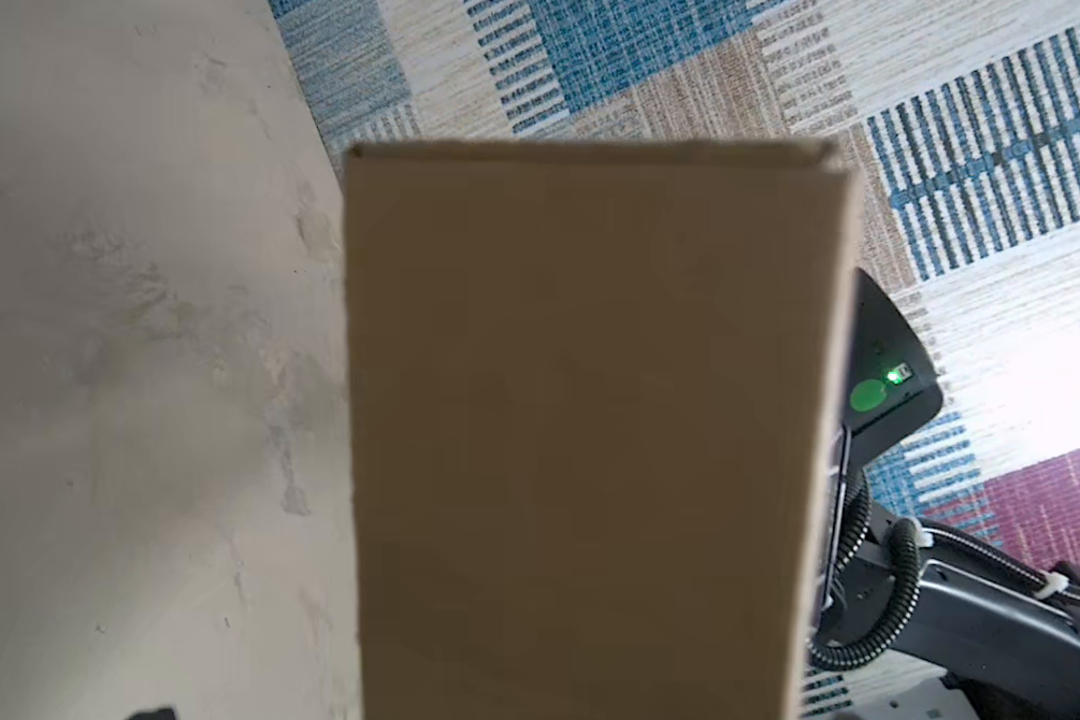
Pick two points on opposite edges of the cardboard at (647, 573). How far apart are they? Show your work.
Real span: about 5.1 cm
Edges: (359, 573), (810, 573)
Span in pixels = 810 - 359 = 451 px
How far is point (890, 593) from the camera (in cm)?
35.5
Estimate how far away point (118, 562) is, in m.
0.299
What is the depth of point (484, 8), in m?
0.746
